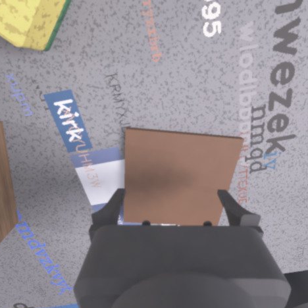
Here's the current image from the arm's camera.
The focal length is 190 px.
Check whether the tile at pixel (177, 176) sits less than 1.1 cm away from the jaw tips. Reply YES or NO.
NO
